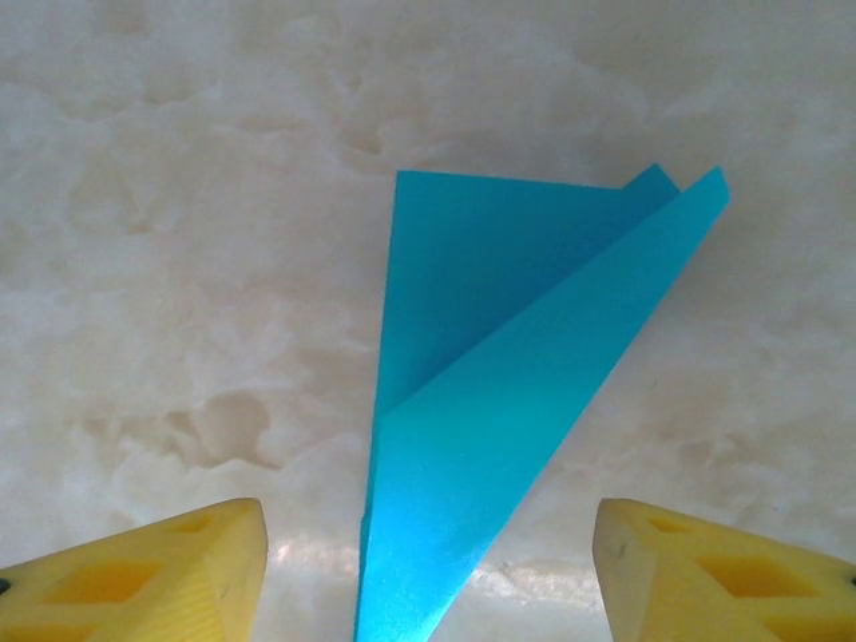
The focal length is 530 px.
> Quick one: gripper-relative move to the teal paper near <524, 284>, all three components? Use cm.
right: 2.6 centimeters, up: 2.1 centimeters, forward: 6.4 centimeters
